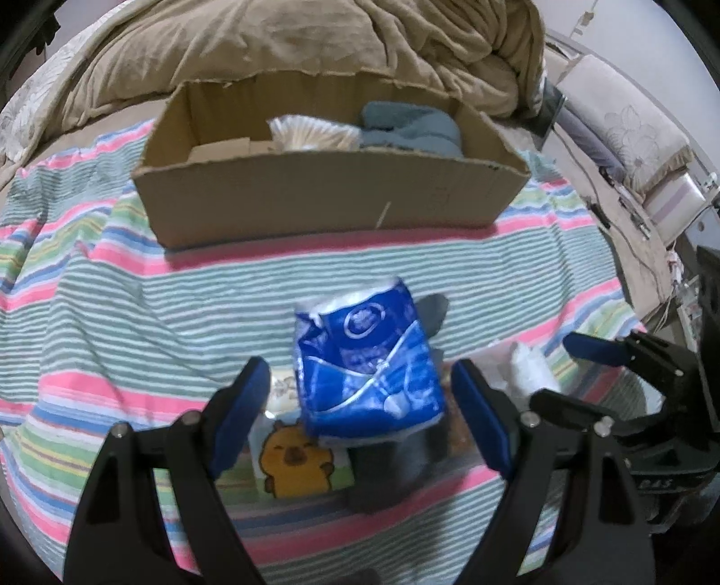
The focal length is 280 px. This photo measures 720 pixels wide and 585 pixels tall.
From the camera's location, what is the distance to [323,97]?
0.187 meters

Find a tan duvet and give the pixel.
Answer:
[314,40]

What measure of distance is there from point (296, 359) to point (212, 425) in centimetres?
5.0

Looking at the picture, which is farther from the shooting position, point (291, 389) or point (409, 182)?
point (409, 182)

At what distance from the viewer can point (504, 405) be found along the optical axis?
77 mm

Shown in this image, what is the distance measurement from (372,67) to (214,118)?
28.6cm

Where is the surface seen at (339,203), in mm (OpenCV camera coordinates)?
(-10, -50, 150)

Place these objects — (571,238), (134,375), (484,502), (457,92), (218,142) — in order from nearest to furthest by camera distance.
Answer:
(134,375) < (484,502) < (218,142) < (571,238) < (457,92)

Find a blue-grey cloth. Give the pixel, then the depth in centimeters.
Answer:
[409, 126], 21.3 centimeters

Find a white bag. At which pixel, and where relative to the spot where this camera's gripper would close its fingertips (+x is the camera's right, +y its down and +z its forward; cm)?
[311, 133], offset (-3.3, -14.7, 4.2)

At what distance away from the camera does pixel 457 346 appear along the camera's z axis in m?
0.165

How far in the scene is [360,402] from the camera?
10.2 centimetres

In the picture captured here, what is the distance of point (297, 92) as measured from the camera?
0.177 m

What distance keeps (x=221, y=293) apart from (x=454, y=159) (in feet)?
0.483

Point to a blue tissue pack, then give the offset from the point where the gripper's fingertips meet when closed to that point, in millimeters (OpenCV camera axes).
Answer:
(367, 360), offset (4, -7, -19)

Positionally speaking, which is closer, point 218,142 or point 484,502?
point 484,502

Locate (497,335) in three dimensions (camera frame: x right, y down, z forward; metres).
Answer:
(0.099, 0.031, 0.177)

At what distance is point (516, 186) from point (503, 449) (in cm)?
17.5

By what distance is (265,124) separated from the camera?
19.2 cm

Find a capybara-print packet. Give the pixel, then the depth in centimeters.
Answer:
[295, 458], 10.3 centimeters

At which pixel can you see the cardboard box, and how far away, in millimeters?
[324, 193], 138 millimeters

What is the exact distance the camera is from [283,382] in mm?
118

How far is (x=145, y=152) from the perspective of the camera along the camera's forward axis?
9.7cm
